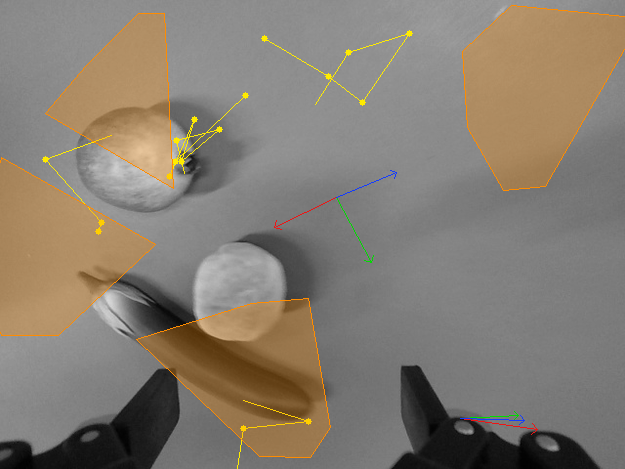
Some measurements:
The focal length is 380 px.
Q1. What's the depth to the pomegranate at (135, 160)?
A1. 24.6 centimeters

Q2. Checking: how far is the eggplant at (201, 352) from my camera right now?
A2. 33.2 centimeters

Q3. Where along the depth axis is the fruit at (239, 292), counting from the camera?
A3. 27.6 centimeters

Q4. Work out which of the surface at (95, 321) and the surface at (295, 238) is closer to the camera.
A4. The surface at (295, 238)

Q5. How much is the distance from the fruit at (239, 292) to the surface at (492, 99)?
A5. 22.6 centimeters

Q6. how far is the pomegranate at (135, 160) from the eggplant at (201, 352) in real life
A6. 17.5 centimeters

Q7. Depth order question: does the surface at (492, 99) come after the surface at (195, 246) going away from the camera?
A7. No

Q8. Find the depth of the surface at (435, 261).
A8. 30.7 centimeters

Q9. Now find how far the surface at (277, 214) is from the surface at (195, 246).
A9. 8.2 centimeters

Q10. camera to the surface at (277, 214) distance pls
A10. 31.3 centimeters

